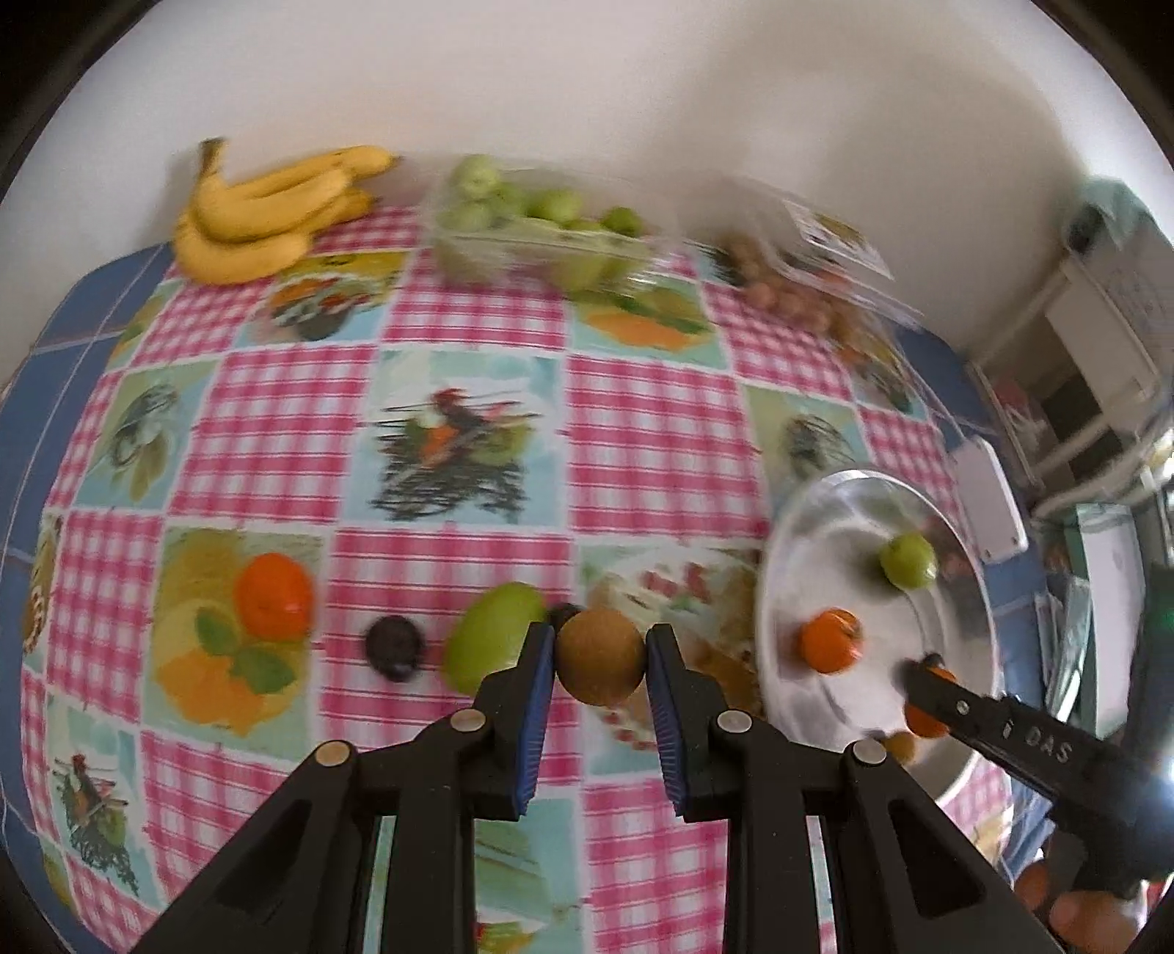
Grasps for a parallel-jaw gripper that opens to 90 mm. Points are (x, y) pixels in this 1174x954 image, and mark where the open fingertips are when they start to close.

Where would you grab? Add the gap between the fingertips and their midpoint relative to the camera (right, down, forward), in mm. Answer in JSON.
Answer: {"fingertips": [[373, 696], [424, 604]], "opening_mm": 50, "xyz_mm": [-89, 60, 185]}

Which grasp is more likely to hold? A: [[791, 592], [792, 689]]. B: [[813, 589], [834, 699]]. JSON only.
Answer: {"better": "B", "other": "slips"}

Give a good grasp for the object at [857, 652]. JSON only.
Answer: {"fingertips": [[809, 598], [830, 693]]}

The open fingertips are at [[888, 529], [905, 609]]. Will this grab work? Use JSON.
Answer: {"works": true}

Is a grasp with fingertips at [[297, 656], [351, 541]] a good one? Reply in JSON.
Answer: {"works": false, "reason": "slips"}

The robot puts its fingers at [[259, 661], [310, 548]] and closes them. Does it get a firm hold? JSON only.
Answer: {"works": true}

